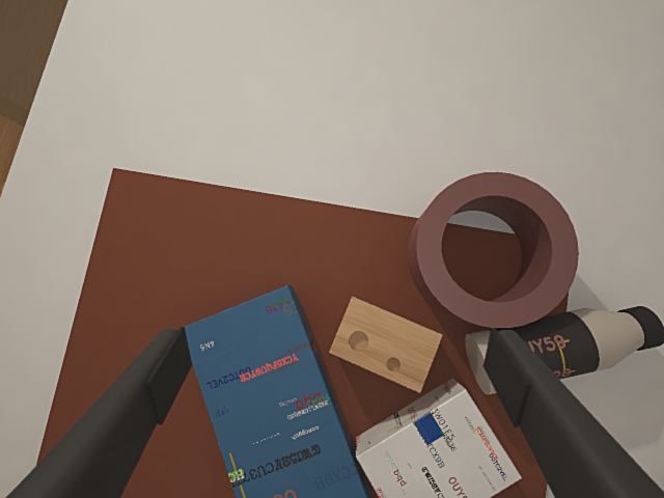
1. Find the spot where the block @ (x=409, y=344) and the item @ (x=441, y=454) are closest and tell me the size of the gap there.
14 mm.
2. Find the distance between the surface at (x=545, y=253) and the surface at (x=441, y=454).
160 mm.
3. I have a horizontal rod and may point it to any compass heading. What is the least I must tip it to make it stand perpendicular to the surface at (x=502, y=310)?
90°.
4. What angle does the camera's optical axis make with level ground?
82°.
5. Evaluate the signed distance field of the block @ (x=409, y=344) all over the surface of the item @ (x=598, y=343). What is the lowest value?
23 mm.
